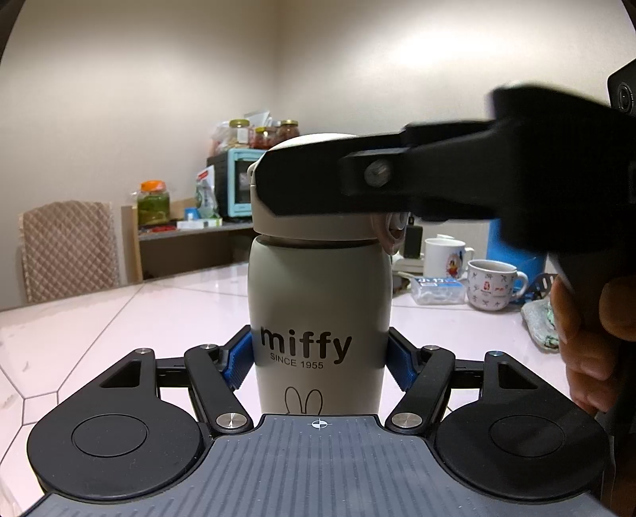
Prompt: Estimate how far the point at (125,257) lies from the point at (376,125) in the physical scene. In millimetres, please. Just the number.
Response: 1226

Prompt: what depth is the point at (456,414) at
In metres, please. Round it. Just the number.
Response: 0.06

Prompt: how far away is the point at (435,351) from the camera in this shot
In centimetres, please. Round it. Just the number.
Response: 10

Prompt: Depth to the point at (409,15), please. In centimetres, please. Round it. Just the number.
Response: 91

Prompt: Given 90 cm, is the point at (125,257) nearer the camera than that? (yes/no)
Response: no

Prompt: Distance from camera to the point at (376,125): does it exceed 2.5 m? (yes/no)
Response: no

